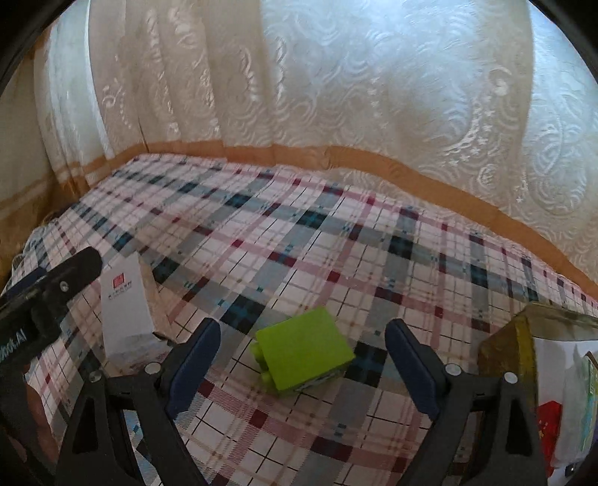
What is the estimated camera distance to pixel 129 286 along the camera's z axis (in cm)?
11.5

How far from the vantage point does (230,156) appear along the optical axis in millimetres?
286

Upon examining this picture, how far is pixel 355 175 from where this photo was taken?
9.81 inches

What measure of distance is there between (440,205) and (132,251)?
32.0cm

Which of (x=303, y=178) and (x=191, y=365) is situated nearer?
(x=191, y=365)

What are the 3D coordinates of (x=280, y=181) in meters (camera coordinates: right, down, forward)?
(-0.023, -0.085, 0.248)

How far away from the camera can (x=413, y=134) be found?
19.4 cm

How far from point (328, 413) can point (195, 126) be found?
37.0 centimetres

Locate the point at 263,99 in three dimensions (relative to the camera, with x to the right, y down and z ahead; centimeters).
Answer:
(-4.3, -17.6, 20.9)

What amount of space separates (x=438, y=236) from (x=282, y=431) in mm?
204

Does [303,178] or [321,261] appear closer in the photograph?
[321,261]

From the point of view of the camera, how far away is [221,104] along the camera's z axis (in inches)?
9.23

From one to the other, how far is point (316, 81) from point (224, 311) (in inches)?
8.75

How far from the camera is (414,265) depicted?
0.550 ft

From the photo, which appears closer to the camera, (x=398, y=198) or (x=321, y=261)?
(x=321, y=261)

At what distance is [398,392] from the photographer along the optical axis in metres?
0.103

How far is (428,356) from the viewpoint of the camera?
2.89 inches

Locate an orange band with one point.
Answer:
[374, 159]

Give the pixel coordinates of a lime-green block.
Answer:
(305, 350)
